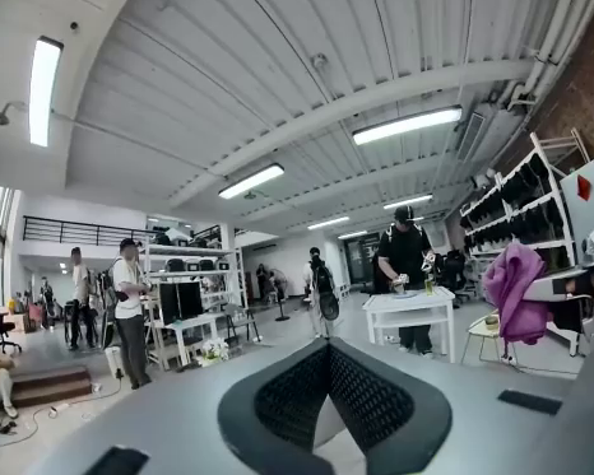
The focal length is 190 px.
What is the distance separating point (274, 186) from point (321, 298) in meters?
2.334

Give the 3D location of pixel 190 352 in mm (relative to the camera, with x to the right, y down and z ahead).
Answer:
(-1815, 1870, 2758)

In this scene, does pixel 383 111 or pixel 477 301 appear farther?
pixel 477 301

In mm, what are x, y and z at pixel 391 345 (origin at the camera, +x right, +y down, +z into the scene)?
(1284, 1523, 2239)

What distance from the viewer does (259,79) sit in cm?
154.4

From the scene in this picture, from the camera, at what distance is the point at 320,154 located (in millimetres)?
2898

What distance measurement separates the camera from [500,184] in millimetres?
1648

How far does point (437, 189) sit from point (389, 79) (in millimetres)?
4180

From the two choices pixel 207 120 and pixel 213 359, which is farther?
pixel 207 120

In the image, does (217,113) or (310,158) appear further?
(310,158)

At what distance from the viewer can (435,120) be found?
1565 millimetres

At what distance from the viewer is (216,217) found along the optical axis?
4.597 m

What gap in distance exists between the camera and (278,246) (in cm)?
600.4

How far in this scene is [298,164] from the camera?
314.0cm

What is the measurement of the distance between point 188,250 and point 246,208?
6.012 ft

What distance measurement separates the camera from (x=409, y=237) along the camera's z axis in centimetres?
191.0

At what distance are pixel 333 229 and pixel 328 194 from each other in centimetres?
190.4

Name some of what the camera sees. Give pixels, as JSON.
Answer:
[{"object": "cloth", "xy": [515, 288]}]
